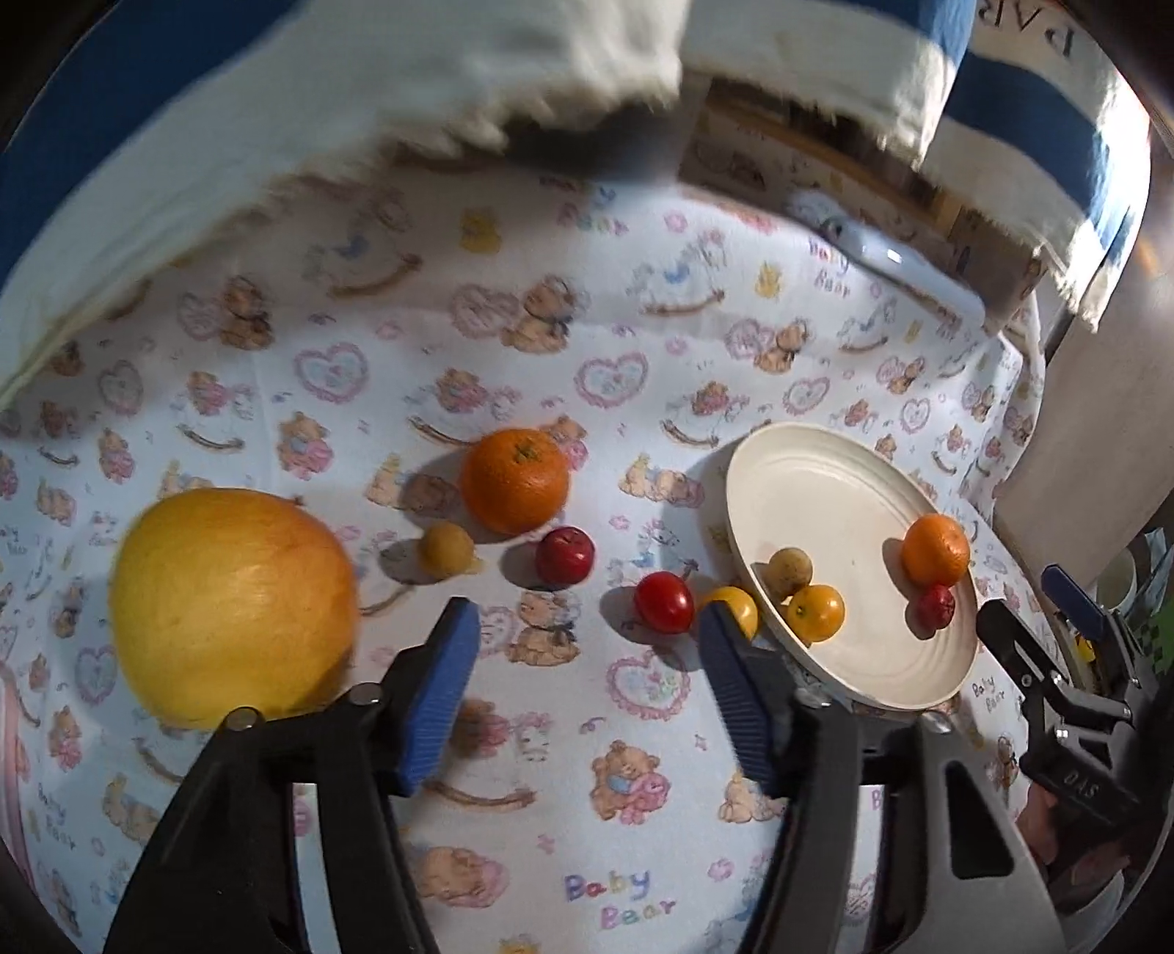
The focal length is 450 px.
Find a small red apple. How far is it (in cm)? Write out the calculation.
Location: (563, 556)
Opposite edges: (535, 568), (594, 545)
Apparent size = sqrt((594 - 535)^2 + (568 - 545)^2) = 63 px
Physical size: about 2.7 cm
Distance from the camera = focal length * physical size / apparent size = 450 * 2.7 / 63 = 19.3 cm
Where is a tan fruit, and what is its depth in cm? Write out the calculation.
Location: (446, 549)
Opposite edges: (436, 522), (453, 576)
Apparent size = sqrt((453 - 436)^2 + (576 - 522)^2) = 57 px
Physical size: about 2.3 cm
Distance from the camera = focal length * physical size / apparent size = 450 * 2.3 / 57 = 18.2 cm
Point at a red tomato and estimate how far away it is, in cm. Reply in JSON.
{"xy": [665, 602], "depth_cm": 18.1}
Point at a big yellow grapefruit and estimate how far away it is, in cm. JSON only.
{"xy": [235, 610], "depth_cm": 8.2}
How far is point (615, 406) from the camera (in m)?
0.228
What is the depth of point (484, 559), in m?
0.197
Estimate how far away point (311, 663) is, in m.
0.099
